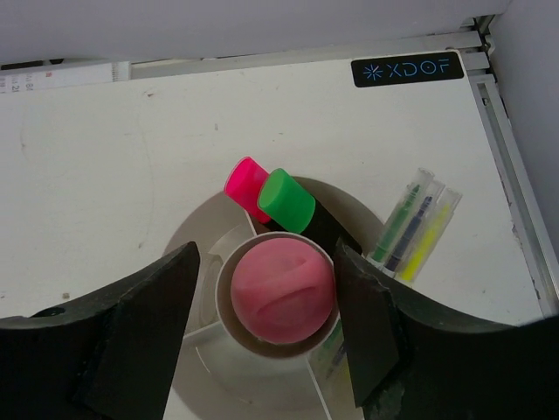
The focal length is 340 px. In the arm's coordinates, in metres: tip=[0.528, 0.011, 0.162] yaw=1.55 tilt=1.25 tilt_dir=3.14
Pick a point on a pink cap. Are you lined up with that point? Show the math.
Pink cap: at (247, 178)
Going straight down, the gripper lands at: (265, 253)
Gap right in the image ≈ -0.013 m
Gap up in the image ≈ 0.049 m
Image right, in the arm's axes = (cos(yaw), sin(yaw)) = (cos(1.55), sin(1.55)) = (0.021, 1.000)
Image up, in the arm's axes = (-sin(yaw), cos(yaw)) = (-1.000, 0.021)
Move = gap right × image right + gap up × image up = -0.013 × (0.021, 1.000) + 0.049 × (-1.000, 0.021) = (-0.049, -0.012) m
Goal = tip + move = (0.528, 0.011) + (-0.049, -0.012) = (0.479, -0.001) m
Length of the move = √((-0.049)² + (-0.012)²) = 0.050 m
Lined up (within 0.02 m)? 0.050 ≥ 0.02, so no
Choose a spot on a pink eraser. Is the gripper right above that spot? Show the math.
Pink eraser: at (282, 282)
Going straight down, the gripper lands at: (265, 253)
Gap right in the image ≈ 0.008 m
Gap up in the image ≈ -0.016 m
Image right, in the arm's axes = (cos(yaw), sin(yaw)) = (cos(1.55), sin(1.55)) = (0.021, 1.000)
Image up, in the arm's axes = (-sin(yaw), cos(yaw)) = (-1.000, 0.021)
Move = gap right × image right + gap up × image up = 0.008 × (0.021, 1.000) + (-0.016) × (-1.000, 0.021) = (0.016, 0.008) m
Goal = tip + move = (0.528, 0.011) + (0.016, 0.008) = (0.544, 0.019) m
Length of the move = √(0.016² + 0.008²) = 0.018 m
Lined up (within 0.02 m)? 0.018 < 0.02, so yes
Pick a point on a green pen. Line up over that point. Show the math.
Green pen: at (398, 219)
Going straight down, the gripper lands at: (265, 253)
Gap right in the image ≈ 0.068 m
Gap up in the image ≈ 0.025 m
Image right, in the arm's axes = (cos(yaw), sin(yaw)) = (cos(1.55), sin(1.55)) = (0.021, 1.000)
Image up, in the arm's axes = (-sin(yaw), cos(yaw)) = (-1.000, 0.021)
Move = gap right × image right + gap up × image up = 0.068 × (0.021, 1.000) + 0.025 × (-1.000, 0.021) = (-0.024, 0.069) m
Goal = tip + move = (0.528, 0.011) + (-0.024, 0.069) = (0.504, 0.080) m
Length of the move = √((-0.024)² + 0.069²) = 0.073 m
Already lined up (within 0.02 m)? 0.073 ≥ 0.02, so no
